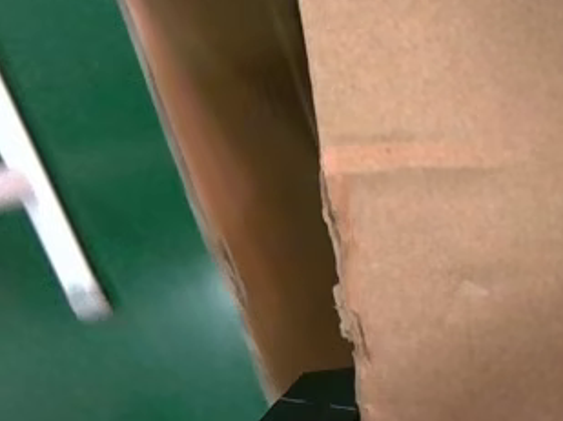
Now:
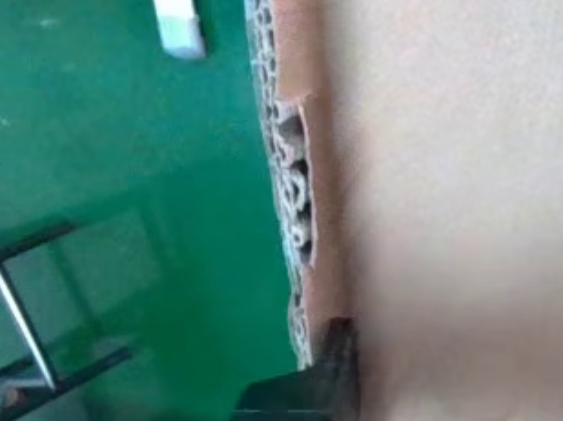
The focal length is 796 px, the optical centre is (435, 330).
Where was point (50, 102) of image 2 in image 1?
out of view
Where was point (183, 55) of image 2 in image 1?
[92, 318]
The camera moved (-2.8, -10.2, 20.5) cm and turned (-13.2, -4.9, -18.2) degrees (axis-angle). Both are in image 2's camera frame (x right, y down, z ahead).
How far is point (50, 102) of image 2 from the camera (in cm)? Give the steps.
Match in image 1: out of view, so can't triangulate
Depth ≈ 140.3 cm
